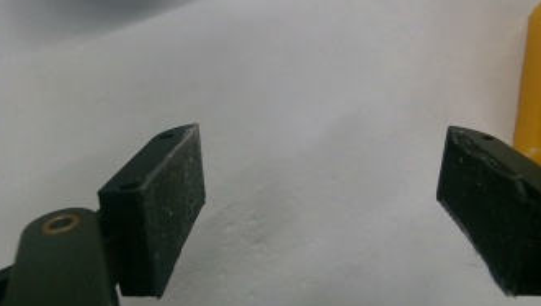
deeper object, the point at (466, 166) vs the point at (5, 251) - The point at (5, 251).
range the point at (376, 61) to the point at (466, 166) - 9.8 cm.
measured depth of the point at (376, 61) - 17.5 cm.
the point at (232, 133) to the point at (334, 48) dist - 6.8 cm.
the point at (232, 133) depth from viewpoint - 15.4 cm.
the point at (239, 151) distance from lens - 15.1 cm.
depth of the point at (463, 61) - 17.9 cm.
